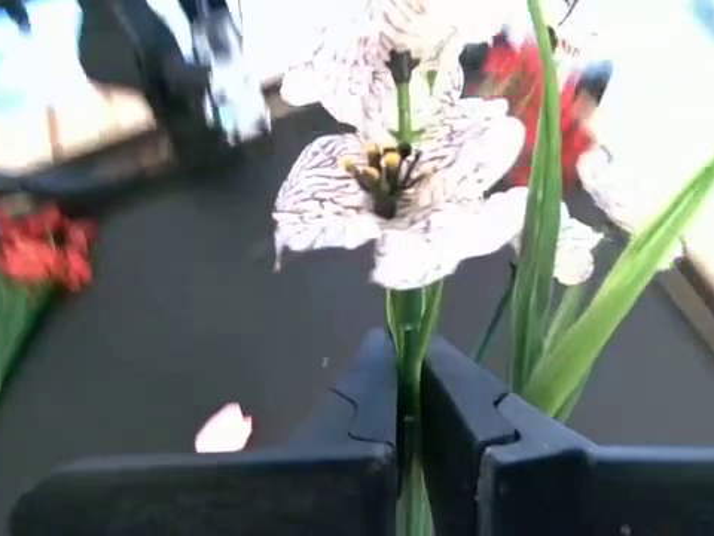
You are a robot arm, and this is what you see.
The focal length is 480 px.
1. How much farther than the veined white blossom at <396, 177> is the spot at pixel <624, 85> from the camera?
about 435 millimetres
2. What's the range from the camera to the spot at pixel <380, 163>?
about 95 millimetres
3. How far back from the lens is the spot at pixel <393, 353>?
about 91 millimetres
